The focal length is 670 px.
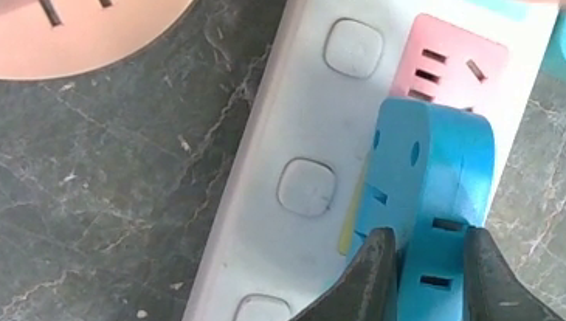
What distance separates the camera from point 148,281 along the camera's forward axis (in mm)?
226

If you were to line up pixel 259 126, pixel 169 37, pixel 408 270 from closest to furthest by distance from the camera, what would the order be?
pixel 408 270, pixel 259 126, pixel 169 37

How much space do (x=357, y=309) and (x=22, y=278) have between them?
15.1 centimetres

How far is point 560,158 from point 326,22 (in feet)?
0.36

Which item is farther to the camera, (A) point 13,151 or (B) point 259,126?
(A) point 13,151

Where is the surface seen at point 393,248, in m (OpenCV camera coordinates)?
(0.021, 0.017, 0.127)

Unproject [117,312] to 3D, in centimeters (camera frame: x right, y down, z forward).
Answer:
(-5.0, 4.8, 22.6)

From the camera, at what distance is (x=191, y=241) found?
0.23 meters

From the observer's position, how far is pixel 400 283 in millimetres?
142

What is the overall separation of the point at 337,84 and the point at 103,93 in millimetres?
71

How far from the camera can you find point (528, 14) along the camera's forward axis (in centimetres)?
19.6

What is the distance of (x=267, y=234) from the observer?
197mm

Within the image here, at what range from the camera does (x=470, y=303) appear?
0.10m

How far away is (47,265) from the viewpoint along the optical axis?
8.70 inches

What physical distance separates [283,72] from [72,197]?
0.251 feet

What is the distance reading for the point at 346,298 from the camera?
102 millimetres

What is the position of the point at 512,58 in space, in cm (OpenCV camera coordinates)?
(7.0, -3.2, 19.8)

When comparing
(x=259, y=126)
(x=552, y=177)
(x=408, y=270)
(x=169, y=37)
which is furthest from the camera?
(x=552, y=177)

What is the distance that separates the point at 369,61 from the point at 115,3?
6.7 centimetres

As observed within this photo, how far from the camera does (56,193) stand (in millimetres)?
218

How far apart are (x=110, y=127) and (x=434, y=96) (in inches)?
3.83

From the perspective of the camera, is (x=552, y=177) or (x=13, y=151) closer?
(x=13, y=151)
